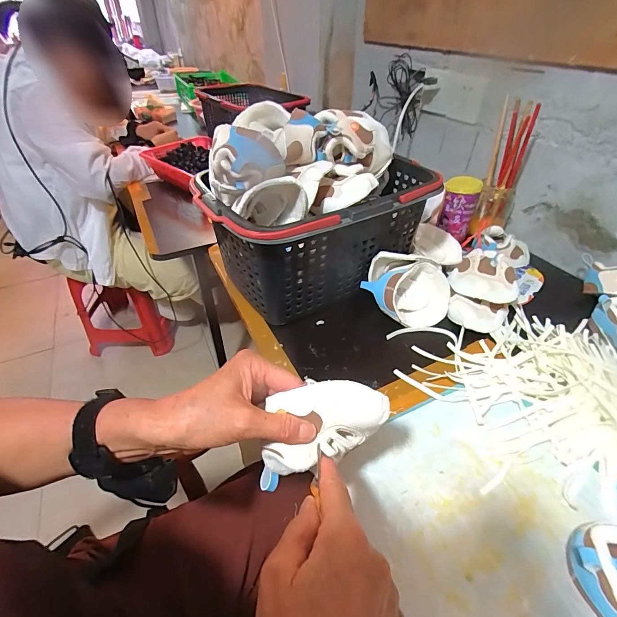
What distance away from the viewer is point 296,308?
534mm

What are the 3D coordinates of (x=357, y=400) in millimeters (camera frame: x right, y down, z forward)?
(39, 73, 281)

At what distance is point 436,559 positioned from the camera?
0.313 metres

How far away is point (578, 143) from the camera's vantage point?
0.602 metres

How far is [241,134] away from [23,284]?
2.014 metres

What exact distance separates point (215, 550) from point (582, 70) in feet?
2.987

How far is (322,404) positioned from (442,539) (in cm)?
18.2

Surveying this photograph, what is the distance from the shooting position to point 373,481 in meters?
0.365

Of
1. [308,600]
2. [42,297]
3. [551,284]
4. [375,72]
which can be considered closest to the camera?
[308,600]

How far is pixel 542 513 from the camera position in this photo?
343mm

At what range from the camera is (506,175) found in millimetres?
664

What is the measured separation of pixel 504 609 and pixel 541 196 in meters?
0.673

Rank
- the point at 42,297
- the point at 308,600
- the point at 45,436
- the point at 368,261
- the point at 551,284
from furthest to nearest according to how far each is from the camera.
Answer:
the point at 42,297 > the point at 551,284 > the point at 368,261 > the point at 45,436 > the point at 308,600

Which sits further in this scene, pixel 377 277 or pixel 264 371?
pixel 377 277

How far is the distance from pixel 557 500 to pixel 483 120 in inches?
28.43

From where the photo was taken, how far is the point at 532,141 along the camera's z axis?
660 mm

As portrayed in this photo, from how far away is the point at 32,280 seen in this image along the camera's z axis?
1.852m

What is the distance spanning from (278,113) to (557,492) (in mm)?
577

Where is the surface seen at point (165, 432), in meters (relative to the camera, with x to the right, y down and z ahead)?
(-0.105, 0.090, 0.255)

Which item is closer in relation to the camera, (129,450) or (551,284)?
(129,450)

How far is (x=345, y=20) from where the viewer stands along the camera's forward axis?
38.82 inches

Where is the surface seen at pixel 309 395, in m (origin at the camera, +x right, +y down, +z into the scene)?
(0.001, 0.070, 0.281)

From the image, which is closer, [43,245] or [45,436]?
[45,436]
